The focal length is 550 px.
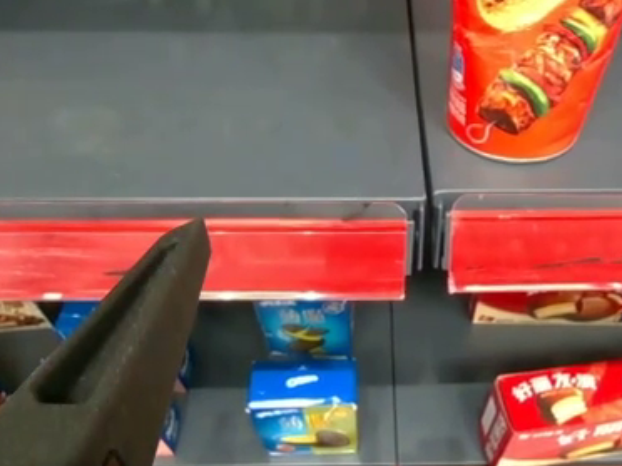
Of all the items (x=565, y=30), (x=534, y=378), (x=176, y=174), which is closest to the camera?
(x=565, y=30)

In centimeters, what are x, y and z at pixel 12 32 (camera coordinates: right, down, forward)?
(-17.9, -12.2, 36.3)

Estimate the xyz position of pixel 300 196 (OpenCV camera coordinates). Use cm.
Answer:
(-0.4, -1.6, 25.1)

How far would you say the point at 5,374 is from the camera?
631 millimetres

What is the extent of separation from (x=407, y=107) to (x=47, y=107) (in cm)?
18.9

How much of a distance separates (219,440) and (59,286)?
35.8 cm

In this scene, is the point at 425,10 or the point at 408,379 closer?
the point at 425,10

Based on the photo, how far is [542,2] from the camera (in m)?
0.19

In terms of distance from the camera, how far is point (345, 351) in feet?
1.95

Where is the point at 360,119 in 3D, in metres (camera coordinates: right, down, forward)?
(0.026, -0.058, 0.282)

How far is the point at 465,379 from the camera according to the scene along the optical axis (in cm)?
58.5

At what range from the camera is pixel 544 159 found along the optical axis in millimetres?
243

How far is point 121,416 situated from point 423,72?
0.26 m

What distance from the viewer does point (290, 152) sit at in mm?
270

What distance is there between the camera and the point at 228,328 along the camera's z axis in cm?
65.6

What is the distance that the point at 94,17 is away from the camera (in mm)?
369

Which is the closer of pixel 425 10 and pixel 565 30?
pixel 565 30

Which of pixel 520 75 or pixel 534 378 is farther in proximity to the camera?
pixel 534 378

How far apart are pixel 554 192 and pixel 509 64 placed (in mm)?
61

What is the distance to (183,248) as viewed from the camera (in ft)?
0.37

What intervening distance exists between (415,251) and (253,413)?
0.970 feet

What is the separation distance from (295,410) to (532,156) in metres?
0.32

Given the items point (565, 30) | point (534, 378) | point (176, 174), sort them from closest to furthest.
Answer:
point (565, 30) < point (176, 174) < point (534, 378)
